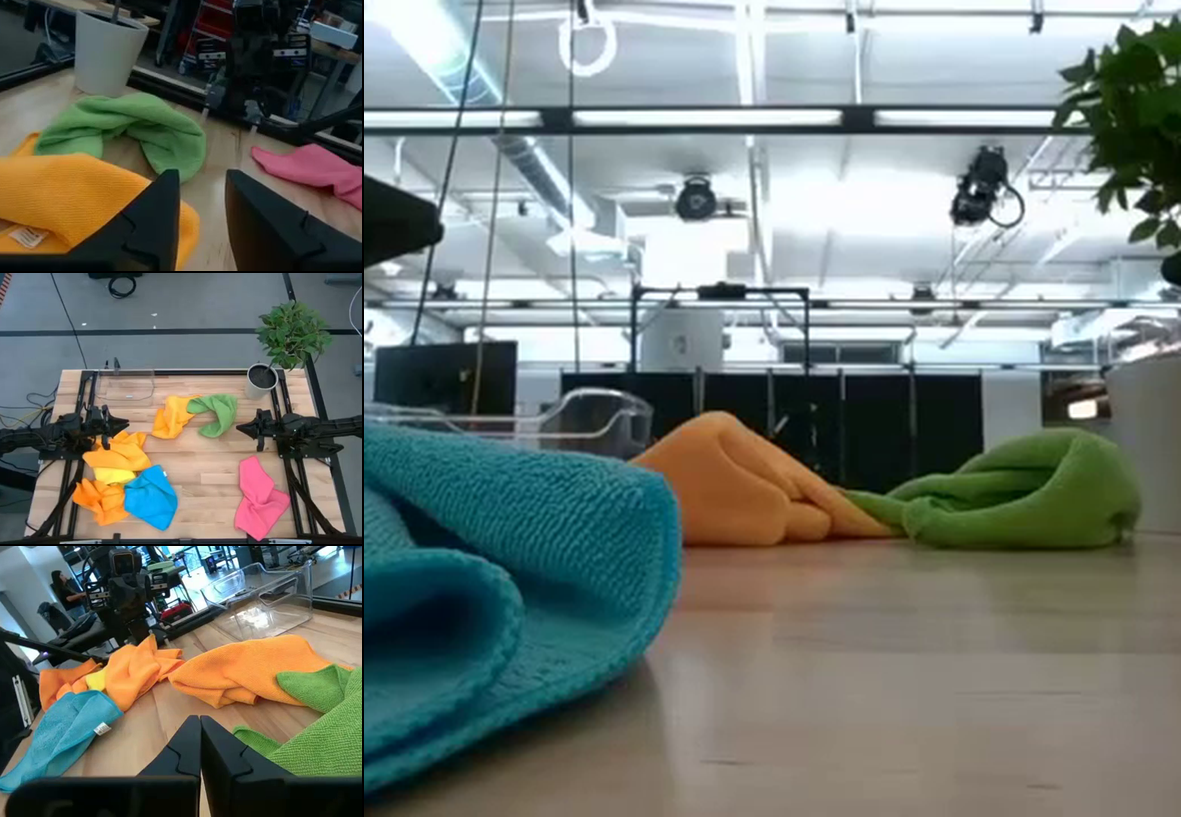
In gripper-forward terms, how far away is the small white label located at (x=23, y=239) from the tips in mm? 144
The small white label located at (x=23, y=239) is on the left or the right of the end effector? left
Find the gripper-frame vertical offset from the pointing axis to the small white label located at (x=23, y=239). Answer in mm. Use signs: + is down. 130
